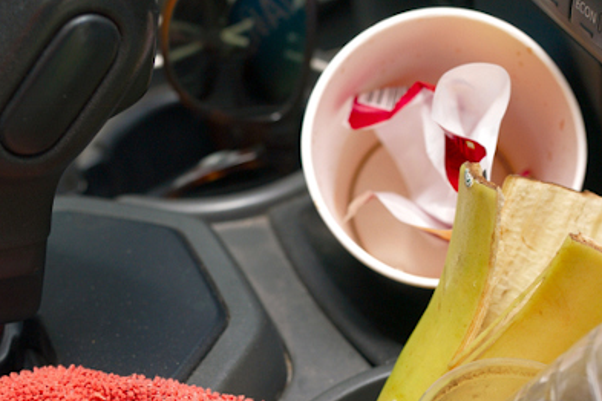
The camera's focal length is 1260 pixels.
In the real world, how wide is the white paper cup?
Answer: about 0.085 m
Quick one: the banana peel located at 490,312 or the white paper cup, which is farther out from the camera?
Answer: the white paper cup
